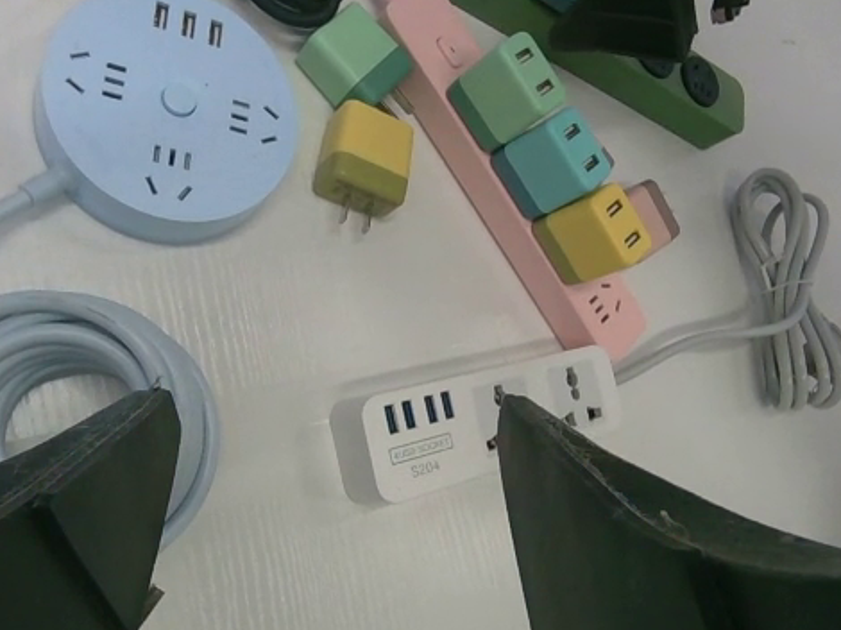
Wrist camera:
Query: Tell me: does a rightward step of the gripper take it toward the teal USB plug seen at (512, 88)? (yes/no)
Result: Yes.
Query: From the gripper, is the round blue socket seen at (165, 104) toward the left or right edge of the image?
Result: Left.
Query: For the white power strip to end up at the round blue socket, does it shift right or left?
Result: Left.
